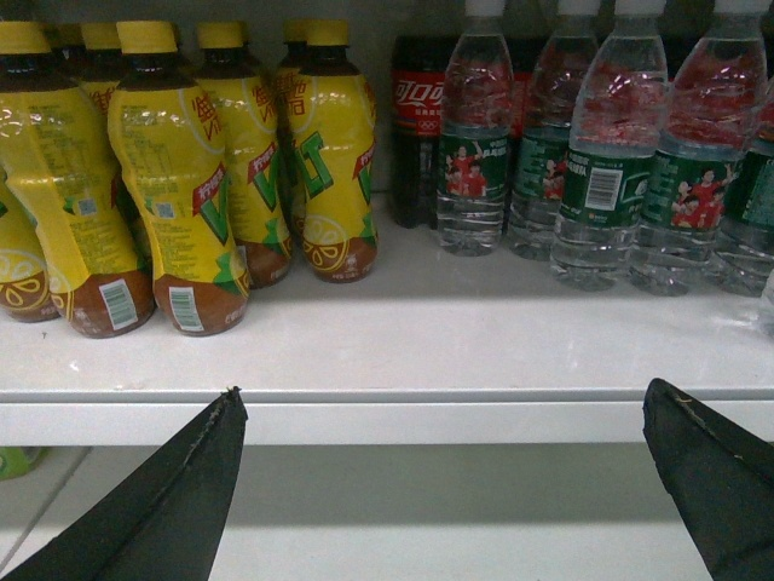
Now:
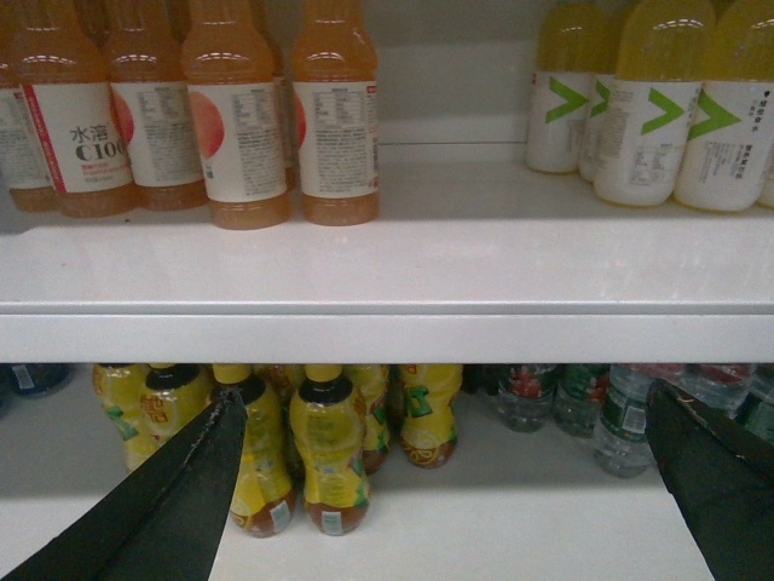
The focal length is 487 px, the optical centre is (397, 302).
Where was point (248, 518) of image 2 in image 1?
[68, 297]
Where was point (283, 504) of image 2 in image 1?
[121, 284]
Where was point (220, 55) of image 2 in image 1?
out of view
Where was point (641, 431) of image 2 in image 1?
[610, 206]
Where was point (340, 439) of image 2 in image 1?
[173, 152]
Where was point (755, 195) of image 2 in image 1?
out of view
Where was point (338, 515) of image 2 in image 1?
[189, 292]
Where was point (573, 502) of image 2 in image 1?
[523, 311]
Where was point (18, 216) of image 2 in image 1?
out of view
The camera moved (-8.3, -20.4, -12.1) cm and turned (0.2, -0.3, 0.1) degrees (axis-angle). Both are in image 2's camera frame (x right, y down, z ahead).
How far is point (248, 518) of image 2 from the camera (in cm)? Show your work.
Same point in image 1: (68, 297)
Lens distortion: small
Corrected for the turn = (68, 297) rotated by (-0.2, 0.3, -0.1) degrees = (72, 299)
Shift in y = 299 - 518 = -219 px
Pixels from centre = 299 - 302 = -3 px
Depth = (focal length * move down - pixels from centre * move ahead) / shift = (487 * (-20.4) - (-3) * (-12.1)) / (-219) = (-9934.8 - 36.3) / (-219) = -9971.1 / (-219) = 45.5 cm
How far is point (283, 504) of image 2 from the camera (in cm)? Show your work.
Same point in image 1: (121, 284)
Lens distortion: small
Corrected for the turn = (121, 284) rotated by (-0.2, 0.3, -0.1) degrees = (124, 286)
Shift in y = 286 - 504 = -218 px
Pixels from centre = 286 - 302 = -16 px
Depth = (focal length * move down - pixels from centre * move ahead) / shift = (487 * (-20.4) - (-16) * (-12.1)) / (-218) = (-9934.8 - 193.6) / (-218) = -10128.4 / (-218) = 46.5 cm
